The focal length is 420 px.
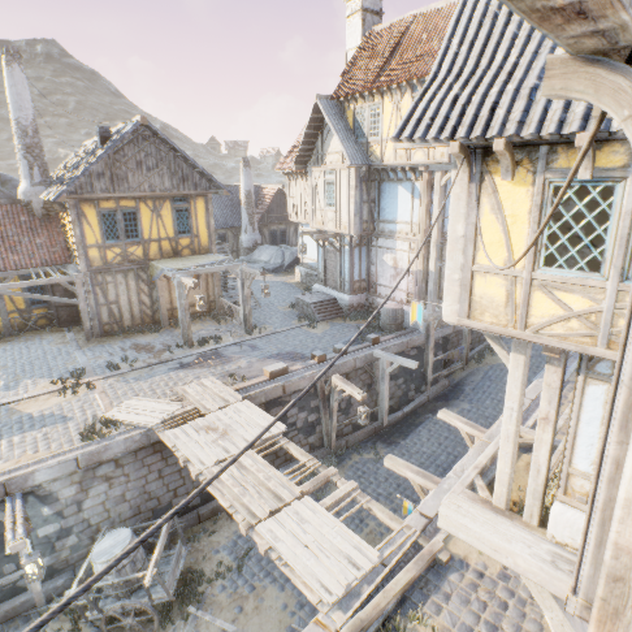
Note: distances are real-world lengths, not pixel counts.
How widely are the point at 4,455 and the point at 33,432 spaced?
996mm

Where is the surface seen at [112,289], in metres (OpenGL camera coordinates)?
(-8.77, 1.18, -18.13)

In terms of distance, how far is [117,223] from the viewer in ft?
57.6

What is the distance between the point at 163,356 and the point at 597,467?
52.1ft

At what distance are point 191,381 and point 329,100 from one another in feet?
44.4

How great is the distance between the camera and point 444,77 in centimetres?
676

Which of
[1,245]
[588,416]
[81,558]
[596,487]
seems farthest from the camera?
[1,245]

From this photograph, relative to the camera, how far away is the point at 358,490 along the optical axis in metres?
8.80

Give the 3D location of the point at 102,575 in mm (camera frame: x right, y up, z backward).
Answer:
(-859, -1041, -1728)

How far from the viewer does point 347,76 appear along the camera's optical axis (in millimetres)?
18164

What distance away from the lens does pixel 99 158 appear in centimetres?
1581

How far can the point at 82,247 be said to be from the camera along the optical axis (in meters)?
17.1

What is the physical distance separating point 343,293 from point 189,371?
8749 mm

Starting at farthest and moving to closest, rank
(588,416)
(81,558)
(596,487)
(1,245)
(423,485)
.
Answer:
1. (1,245)
2. (81,558)
3. (423,485)
4. (588,416)
5. (596,487)

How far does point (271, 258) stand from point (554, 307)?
26.3 metres

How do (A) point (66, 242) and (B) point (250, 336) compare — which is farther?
(A) point (66, 242)

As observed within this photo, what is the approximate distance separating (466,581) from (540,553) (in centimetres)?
477

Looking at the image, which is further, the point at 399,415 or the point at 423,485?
the point at 399,415

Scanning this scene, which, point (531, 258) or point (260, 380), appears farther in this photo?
point (260, 380)

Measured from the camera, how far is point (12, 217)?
62.7 feet

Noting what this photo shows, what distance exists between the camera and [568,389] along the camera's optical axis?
1302cm

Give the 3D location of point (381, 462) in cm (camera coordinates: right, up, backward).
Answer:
(237, -522, -1505)

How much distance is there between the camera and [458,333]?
19.7 m
